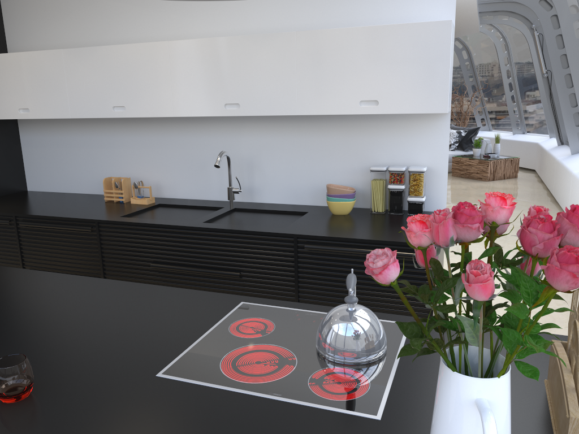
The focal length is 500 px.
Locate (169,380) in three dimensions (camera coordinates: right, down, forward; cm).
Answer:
(-34, 46, 140)

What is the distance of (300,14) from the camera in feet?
11.3

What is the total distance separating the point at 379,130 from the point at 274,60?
2.77ft

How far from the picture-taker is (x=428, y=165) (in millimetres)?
3360

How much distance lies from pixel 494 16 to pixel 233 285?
935cm

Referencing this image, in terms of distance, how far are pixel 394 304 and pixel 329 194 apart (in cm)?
89

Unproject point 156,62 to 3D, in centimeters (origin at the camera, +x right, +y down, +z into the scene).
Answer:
(-93, -109, 352)

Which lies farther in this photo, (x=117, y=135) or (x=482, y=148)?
(x=482, y=148)

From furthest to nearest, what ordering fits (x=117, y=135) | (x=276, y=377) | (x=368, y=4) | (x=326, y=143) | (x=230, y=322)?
(x=117, y=135) > (x=326, y=143) > (x=368, y=4) > (x=230, y=322) > (x=276, y=377)

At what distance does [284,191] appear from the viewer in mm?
3768

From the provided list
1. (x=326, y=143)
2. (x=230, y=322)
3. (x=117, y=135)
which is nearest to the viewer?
(x=230, y=322)

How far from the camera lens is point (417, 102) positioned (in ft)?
9.75

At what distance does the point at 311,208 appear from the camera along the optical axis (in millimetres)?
3588

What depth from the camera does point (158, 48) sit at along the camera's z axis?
11.5 feet

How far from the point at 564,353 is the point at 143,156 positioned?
141 inches

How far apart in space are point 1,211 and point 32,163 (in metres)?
0.95

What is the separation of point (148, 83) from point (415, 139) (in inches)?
75.5

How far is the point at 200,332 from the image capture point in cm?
169

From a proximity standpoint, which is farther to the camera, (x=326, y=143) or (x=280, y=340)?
(x=326, y=143)

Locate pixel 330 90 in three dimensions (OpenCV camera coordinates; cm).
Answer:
(26, -79, 313)

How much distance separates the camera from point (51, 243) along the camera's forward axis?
363cm

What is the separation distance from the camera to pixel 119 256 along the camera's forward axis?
11.2 feet

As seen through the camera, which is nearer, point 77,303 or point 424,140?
point 77,303
